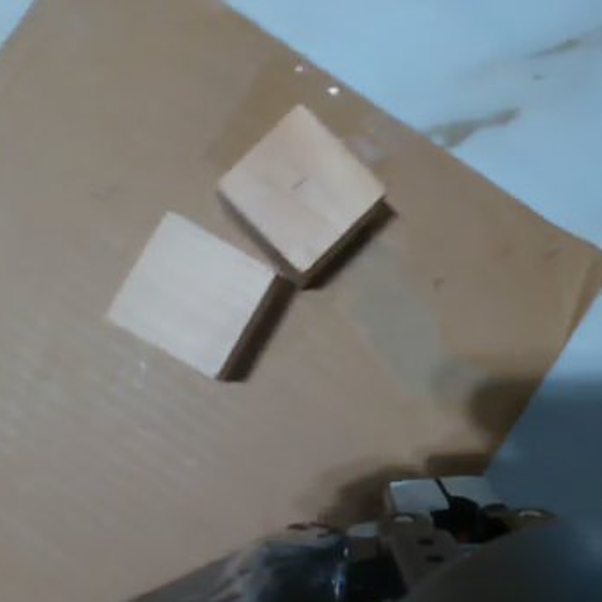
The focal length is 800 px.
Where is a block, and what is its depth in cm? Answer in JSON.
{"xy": [301, 192], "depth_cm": 31.4}
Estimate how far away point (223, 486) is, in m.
0.354
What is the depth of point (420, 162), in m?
0.367
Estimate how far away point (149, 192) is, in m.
0.365
